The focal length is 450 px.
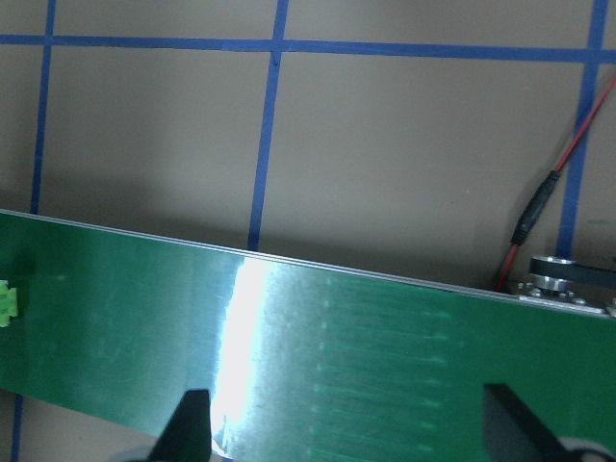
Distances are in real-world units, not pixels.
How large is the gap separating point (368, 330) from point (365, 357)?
0.062ft

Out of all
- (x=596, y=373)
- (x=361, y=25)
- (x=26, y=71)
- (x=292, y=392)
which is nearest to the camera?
(x=596, y=373)

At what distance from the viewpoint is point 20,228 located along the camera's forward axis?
369 mm

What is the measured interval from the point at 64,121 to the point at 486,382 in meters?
0.436

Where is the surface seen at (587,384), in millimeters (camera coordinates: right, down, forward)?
(168, 94, 270)

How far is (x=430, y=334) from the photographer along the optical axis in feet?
0.964

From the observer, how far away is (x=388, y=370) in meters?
0.302

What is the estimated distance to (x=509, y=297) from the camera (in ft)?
0.921

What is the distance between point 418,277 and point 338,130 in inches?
5.38

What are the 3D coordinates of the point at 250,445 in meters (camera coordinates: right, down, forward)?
(-0.045, 0.159, 0.330)

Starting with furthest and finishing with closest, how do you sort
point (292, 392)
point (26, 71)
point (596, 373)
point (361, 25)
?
1. point (26, 71)
2. point (361, 25)
3. point (292, 392)
4. point (596, 373)

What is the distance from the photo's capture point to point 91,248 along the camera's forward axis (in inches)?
13.94

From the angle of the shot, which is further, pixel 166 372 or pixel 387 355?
pixel 166 372

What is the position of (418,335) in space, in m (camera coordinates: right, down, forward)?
(0.071, 0.070, 0.296)

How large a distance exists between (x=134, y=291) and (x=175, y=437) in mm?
255

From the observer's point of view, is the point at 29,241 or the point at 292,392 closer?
the point at 292,392

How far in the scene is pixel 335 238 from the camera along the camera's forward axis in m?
0.371

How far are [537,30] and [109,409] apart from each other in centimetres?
44.1

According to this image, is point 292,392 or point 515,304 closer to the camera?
point 515,304

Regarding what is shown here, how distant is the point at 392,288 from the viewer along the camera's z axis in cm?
29.9

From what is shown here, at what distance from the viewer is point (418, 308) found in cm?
29.5

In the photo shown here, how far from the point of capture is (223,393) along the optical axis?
1.096 ft

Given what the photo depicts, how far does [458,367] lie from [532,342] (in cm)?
4.8
